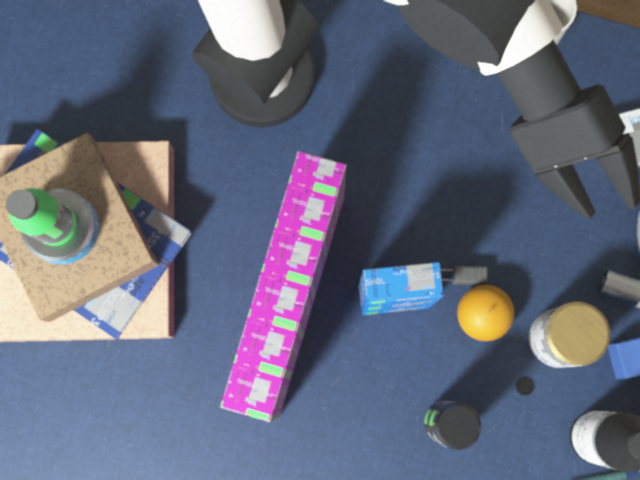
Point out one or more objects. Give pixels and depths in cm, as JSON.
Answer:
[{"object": "charger", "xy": [468, 275], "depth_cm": 124.8}, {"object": "box", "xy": [400, 288], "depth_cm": 109.9}]

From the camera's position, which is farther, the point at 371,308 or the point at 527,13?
the point at 371,308

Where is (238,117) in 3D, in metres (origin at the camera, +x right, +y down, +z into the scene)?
(-0.105, -0.157, 1.278)

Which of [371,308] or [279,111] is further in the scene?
[279,111]

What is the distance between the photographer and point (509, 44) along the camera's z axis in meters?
0.85

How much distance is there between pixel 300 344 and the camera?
1.25 m

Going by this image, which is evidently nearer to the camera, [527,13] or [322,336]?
[527,13]

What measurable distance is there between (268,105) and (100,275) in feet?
1.00

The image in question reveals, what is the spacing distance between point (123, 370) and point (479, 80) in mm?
596

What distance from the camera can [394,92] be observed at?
1.31 metres

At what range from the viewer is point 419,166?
1297 millimetres

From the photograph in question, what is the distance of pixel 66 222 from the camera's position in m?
1.10

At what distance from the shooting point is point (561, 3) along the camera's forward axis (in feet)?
4.20

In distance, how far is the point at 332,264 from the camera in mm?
1279

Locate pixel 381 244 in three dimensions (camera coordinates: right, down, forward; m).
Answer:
(0.079, 0.006, 1.282)

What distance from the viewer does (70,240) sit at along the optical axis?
3.742 ft

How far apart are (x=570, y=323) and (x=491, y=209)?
0.664 ft

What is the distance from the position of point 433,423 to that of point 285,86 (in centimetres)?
46.4
